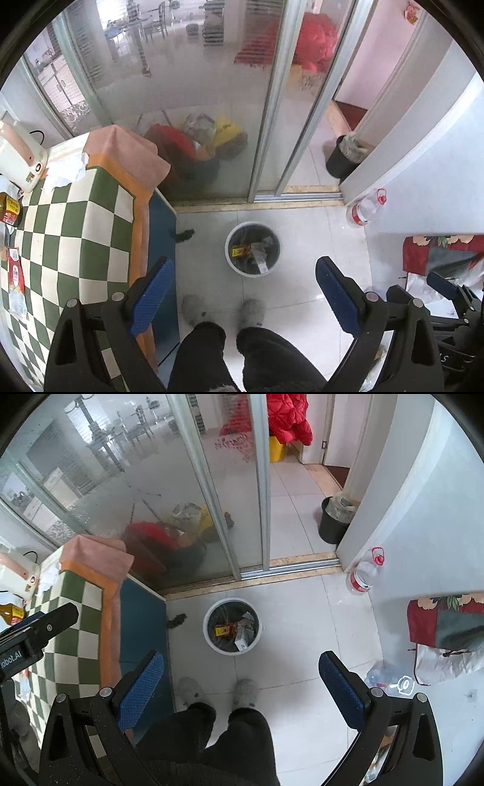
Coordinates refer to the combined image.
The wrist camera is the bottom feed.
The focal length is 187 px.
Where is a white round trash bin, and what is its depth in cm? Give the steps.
Location: (208, 635)
Edges: (214, 604), (249, 651)
Apparent size = √((249 - 214)² + (651 - 604)²) = 59 px
True size ≈ 25.4 cm
Distance = focal length · true size / apparent size = 187 · 25.4 / 59 = 80.5 cm
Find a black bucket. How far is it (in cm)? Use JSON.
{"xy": [334, 523], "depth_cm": 95.2}
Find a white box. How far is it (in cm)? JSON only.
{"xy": [241, 642], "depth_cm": 72.8}
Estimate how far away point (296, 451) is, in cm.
149.6
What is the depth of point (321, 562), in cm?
112.2
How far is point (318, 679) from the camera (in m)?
0.899
